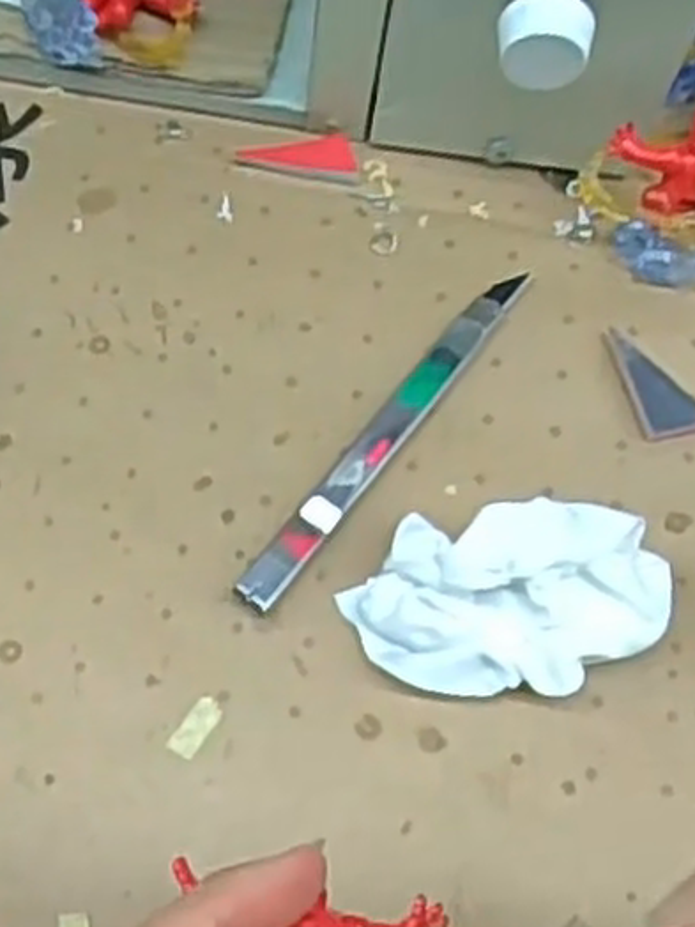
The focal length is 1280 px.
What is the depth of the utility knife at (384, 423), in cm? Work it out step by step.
Opposite edges: (518, 274), (245, 602)
Real size across the view ≈ 12.6 cm
Size in pixels = sqrt((518 - 245)^2 + (602 - 274)^2) = 427 px
Depth = focal length * real size / size in pixels = 1280 * 12.6 / 427 = 37.8 cm
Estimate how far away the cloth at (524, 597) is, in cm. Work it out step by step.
Opposite edges: (335, 597), (673, 597)
Real size across the view ≈ 9.0 cm
Size in pixels = 673 - 335 = 338 px
Depth = focal length * real size / size in pixels = 1280 * 9.0 / 338 = 34.1 cm
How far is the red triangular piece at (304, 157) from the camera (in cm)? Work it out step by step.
Opposite edges: (234, 154), (357, 154)
Real size across the view ≈ 4.0 cm
Size in pixels = 357 - 234 = 123 px
Depth = focal length * real size / size in pixels = 1280 * 4.0 / 123 = 41.6 cm
